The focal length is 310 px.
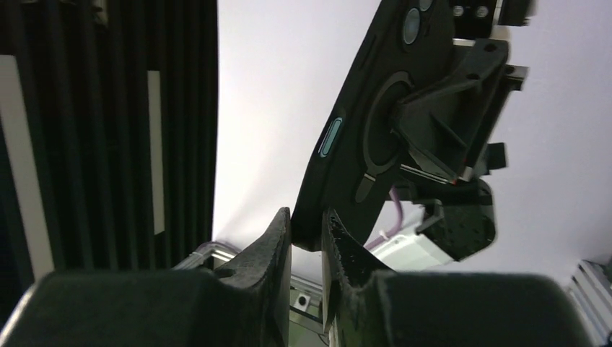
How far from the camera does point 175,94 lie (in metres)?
2.114

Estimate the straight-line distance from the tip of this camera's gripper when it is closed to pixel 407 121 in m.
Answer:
0.072

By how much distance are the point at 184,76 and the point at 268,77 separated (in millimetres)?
1676

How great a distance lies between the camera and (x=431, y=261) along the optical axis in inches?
14.37

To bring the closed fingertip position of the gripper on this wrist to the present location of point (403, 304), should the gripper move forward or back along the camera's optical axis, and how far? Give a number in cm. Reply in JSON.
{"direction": "back", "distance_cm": 11.8}

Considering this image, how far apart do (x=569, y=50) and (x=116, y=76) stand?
1956 millimetres

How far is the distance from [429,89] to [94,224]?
7.271 feet

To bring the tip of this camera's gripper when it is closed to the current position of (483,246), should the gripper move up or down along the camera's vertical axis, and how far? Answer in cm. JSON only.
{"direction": "down", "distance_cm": 5.3}

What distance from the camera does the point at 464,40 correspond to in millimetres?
249

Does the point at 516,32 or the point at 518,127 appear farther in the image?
the point at 518,127

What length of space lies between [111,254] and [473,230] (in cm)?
224.5

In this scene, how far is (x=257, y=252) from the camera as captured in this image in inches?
3.56

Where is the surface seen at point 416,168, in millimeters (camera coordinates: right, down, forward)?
(78, -7, 227)

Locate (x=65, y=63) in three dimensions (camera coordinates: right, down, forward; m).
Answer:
(-1.155, -0.536, 1.462)

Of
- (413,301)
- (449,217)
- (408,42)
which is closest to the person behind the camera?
(413,301)

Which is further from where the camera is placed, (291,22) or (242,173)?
(242,173)

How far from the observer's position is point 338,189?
0.152 meters

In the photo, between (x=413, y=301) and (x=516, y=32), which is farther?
(x=516, y=32)

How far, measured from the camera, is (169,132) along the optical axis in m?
2.181

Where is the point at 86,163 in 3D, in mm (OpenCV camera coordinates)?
(-1252, -75, 1742)

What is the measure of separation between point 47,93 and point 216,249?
1243mm

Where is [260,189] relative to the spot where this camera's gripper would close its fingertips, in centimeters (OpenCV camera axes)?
(-13.8, 1.8, 74.0)

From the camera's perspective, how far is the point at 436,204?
0.326 meters

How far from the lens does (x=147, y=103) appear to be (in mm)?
1940

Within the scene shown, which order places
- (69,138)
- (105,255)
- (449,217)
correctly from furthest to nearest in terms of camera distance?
(105,255) → (69,138) → (449,217)

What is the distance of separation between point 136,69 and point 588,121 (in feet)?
6.668

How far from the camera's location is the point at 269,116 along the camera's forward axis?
808 millimetres
